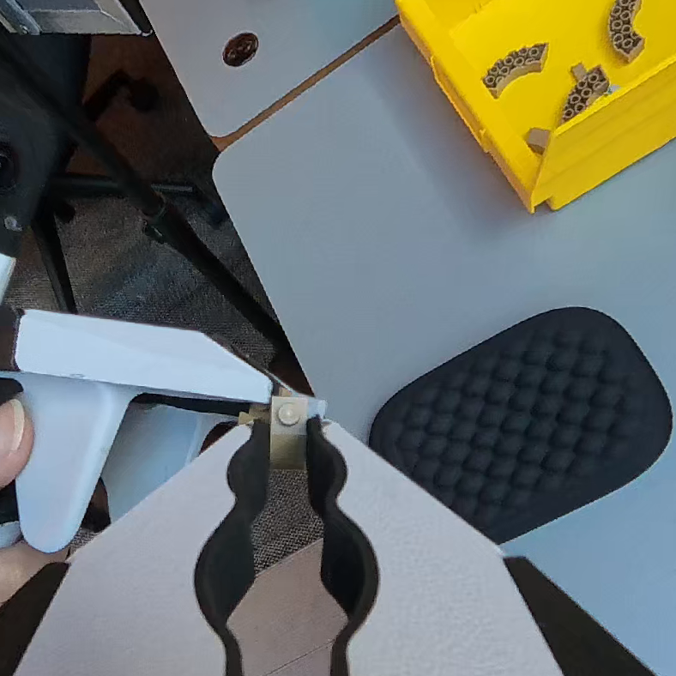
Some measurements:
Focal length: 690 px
The depth at the spot at pixel (141,207) is 76.8 centimeters.
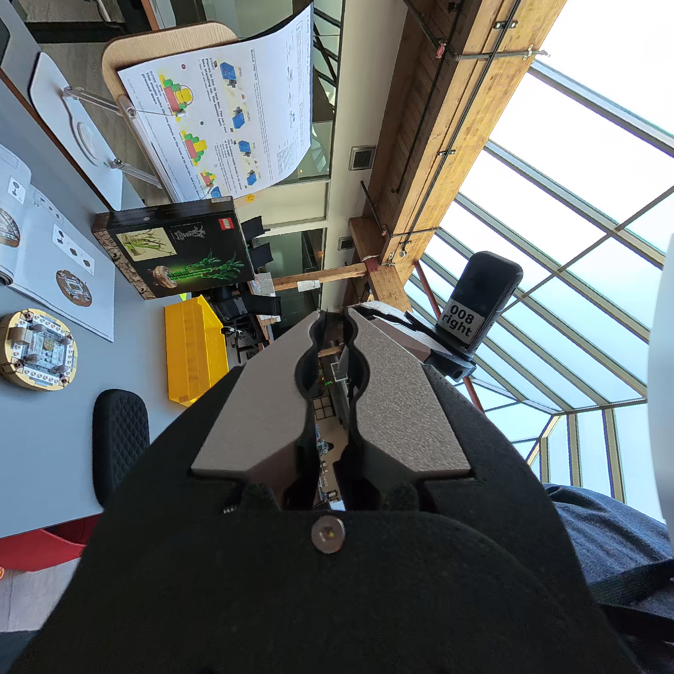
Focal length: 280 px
The depth at the spot at pixel (553,325) is 476.6 centimeters.
